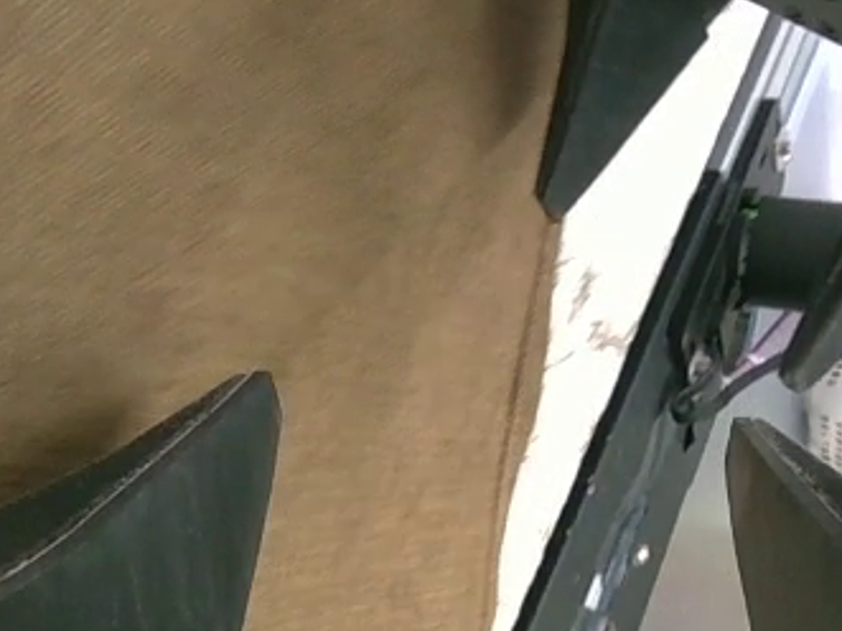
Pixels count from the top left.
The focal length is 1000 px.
Question: how far is the cloth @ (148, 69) off the gripper centerline, left or right?
Answer: Left: 5.9 cm

Question: What is the remaining forward travel for the fingers to reach the cloth?
Answer: 5.4 cm

